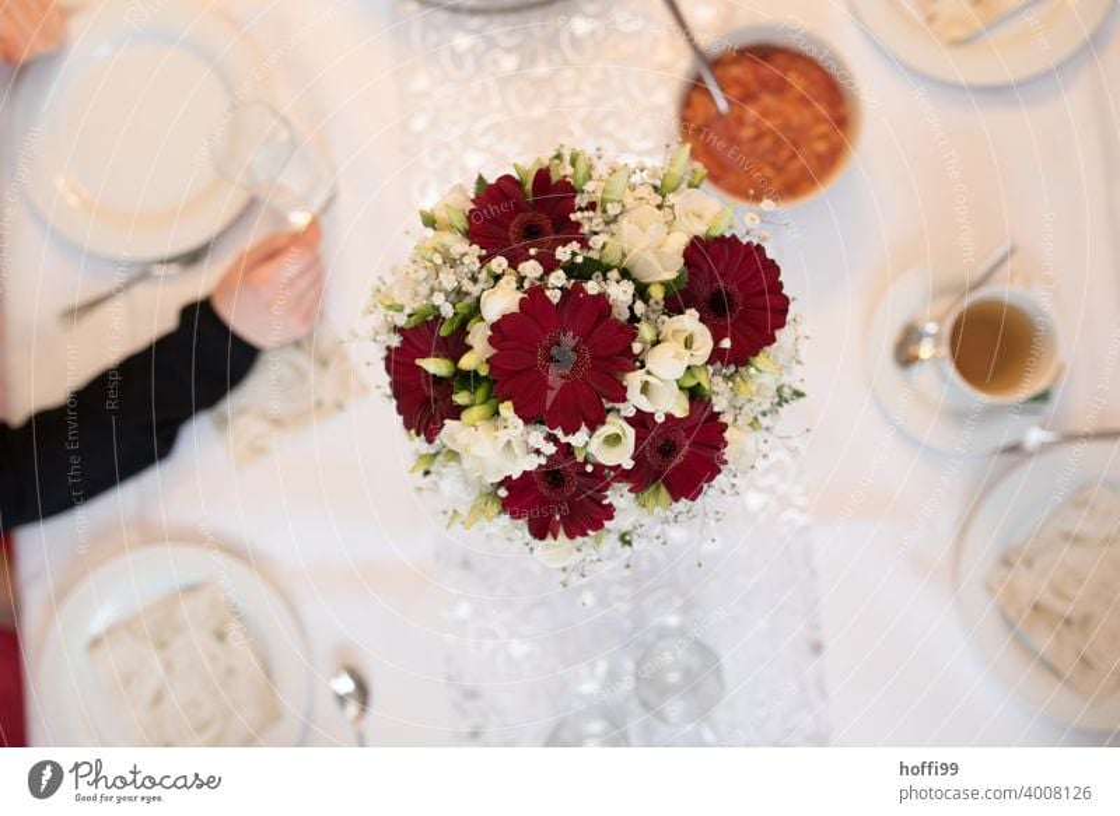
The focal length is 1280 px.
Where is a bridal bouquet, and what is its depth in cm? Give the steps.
Position in the image: (585, 349)
Edge pixels: (405, 420), (779, 277)
Size in pixels = sqrt((779 - 405)^2 + (420 - 277)^2) = 400 px
Actual size ≈ 23.6 cm
Distance from the camera = focal length * actual size / size in pixels = 1280 * 23.6 / 400 = 75.5 cm
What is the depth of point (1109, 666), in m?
0.957
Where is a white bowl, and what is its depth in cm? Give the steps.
Position in the image: (818, 56)
Edge pixels: (755, 25), (843, 174)
Size in pixels = sqrt((843 - 755)^2 + (174 - 25)^2) = 173 px
Actual size ≈ 12.6 cm
Distance from the camera = focal length * actual size / size in pixels = 1280 * 12.6 / 173 = 93.2 cm
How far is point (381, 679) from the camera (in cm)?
96.1
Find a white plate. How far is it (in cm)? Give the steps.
Position in the image: (135, 594)
Edge pixels: (42, 655), (297, 624)
Size in pixels = sqrt((297 - 42)^2 + (655 - 624)^2) = 257 px
Actual size ≈ 19.3 cm
Distance from the camera = focal length * actual size / size in pixels = 1280 * 19.3 / 257 = 96.1 cm
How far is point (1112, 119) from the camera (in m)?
0.966
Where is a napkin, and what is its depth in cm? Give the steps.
Position in the image: (186, 672)
Edge pixels: (105, 631), (277, 718)
Size in pixels = sqrt((277 - 105)^2 + (718 - 631)^2) = 193 px
Actual size ≈ 14.5 cm
Distance from the camera = focal length * actual size / size in pixels = 1280 * 14.5 / 193 = 96.2 cm
